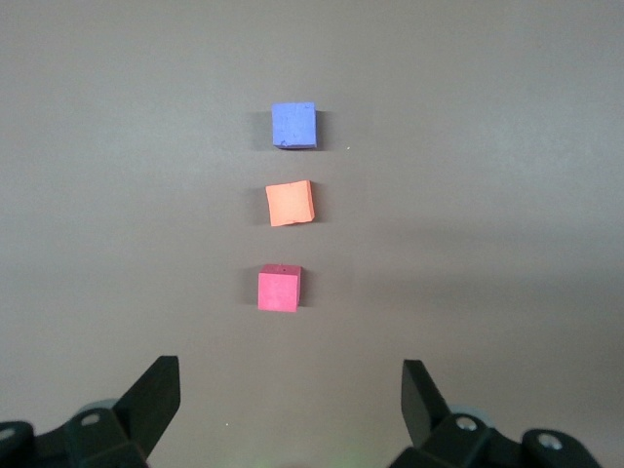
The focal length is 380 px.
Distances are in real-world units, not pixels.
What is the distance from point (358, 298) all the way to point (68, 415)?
1.886 feet

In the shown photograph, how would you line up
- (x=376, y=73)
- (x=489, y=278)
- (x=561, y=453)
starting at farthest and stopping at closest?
(x=489, y=278)
(x=376, y=73)
(x=561, y=453)

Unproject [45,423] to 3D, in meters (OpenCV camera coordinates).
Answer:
(-0.499, 0.343, 0.693)

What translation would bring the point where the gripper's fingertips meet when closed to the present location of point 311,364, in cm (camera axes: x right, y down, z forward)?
(0.4, 15.7, 49.2)

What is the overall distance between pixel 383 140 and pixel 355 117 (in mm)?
57

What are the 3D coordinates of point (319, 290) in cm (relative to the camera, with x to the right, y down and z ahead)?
(0.7, 8.7, 63.5)

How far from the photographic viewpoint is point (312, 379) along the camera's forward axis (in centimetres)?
66.1

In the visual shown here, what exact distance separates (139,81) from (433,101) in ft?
1.51

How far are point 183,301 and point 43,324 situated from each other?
0.851ft

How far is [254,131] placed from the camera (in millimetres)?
597

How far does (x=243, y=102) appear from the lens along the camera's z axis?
59.1cm

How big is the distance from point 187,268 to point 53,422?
399 millimetres

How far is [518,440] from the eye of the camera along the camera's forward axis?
66.3cm

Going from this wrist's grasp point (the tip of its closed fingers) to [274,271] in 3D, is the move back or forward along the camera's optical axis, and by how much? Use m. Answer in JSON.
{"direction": "forward", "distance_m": 0.427}

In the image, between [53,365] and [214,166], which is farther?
[53,365]

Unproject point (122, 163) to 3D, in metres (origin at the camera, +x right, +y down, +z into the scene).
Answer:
(-0.314, -0.122, 0.613)

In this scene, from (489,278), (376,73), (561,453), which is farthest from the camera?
(489,278)

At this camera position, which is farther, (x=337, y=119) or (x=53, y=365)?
(x=53, y=365)

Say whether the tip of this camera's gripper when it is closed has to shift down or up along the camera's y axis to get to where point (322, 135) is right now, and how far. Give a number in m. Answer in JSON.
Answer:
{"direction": "up", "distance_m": 0.225}

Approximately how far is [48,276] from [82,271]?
0.206 ft

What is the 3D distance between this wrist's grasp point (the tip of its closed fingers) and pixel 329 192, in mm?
466

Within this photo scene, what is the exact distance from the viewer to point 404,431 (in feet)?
2.20

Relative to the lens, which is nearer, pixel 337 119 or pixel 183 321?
pixel 337 119

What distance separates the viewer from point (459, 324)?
0.64m

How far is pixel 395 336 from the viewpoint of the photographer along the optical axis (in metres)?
0.64

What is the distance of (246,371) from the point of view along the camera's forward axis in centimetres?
66.3

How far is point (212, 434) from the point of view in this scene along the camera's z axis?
68.5 cm
